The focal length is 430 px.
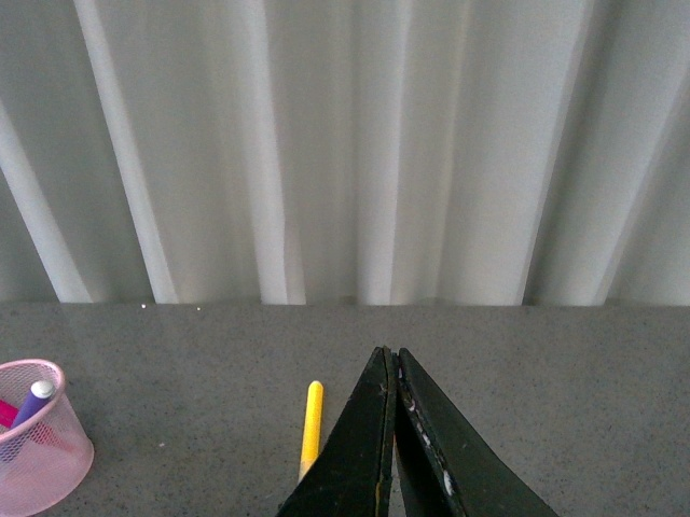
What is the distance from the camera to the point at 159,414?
446mm

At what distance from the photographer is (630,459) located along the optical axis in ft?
1.300

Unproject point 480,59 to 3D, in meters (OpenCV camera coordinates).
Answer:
(0.151, -0.229, 0.478)

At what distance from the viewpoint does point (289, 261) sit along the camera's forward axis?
596 millimetres

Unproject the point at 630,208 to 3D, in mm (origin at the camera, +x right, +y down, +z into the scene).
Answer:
(351, -68, 525)

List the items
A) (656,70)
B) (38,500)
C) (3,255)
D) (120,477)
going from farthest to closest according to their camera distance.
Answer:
(3,255) → (656,70) → (120,477) → (38,500)

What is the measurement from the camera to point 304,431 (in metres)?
0.414

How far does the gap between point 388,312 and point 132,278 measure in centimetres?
38.7

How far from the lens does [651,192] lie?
54.5cm

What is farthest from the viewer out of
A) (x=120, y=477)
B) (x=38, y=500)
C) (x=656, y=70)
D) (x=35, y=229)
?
(x=35, y=229)

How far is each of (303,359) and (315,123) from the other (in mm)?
288

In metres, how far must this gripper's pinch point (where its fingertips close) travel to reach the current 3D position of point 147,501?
0.365

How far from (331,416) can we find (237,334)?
0.187 meters

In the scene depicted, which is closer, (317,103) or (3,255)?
(317,103)

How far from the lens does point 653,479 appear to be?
379 mm

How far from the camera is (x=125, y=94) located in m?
0.456

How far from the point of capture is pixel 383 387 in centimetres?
8.3

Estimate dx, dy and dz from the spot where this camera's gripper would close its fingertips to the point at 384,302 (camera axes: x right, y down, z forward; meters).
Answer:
(0.049, 0.033, 0.526)

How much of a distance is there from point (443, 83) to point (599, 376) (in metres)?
0.383

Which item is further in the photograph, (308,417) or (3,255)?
(3,255)

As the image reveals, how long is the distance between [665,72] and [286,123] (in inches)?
16.18

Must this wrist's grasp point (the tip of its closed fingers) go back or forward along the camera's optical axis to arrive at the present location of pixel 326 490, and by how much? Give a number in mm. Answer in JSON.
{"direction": "back", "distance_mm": 41}

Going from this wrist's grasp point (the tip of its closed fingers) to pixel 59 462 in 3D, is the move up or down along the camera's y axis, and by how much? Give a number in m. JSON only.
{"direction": "down", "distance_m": 0.144}

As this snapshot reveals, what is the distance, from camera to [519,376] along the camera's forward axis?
0.492 meters

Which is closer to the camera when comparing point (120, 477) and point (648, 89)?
point (120, 477)

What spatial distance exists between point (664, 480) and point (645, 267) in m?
0.342

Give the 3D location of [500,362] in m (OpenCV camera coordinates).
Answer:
(0.186, 0.119, 0.514)
